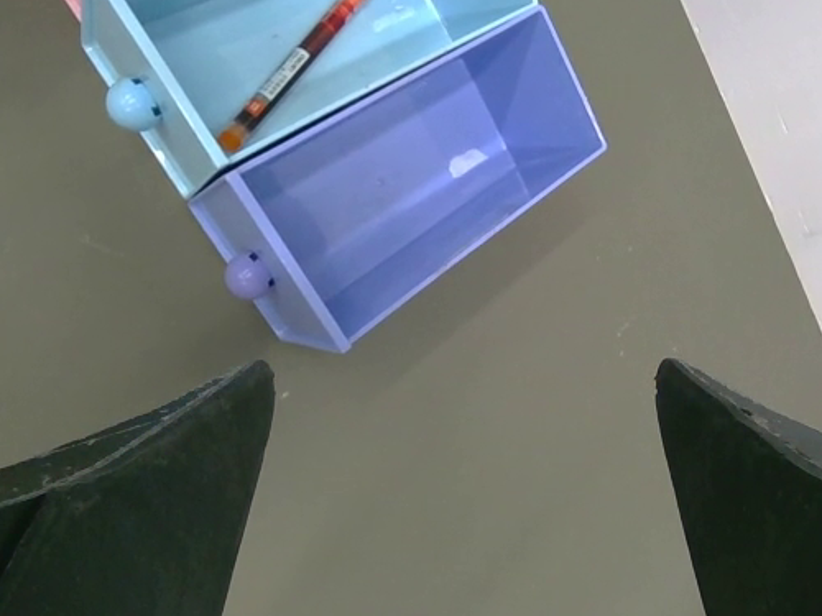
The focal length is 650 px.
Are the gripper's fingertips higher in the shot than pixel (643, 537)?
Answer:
Yes
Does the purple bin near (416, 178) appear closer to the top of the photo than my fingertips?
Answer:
Yes
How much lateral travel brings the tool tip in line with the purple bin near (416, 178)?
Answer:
Left by 28 mm
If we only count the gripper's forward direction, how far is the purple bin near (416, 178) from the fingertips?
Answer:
178 mm
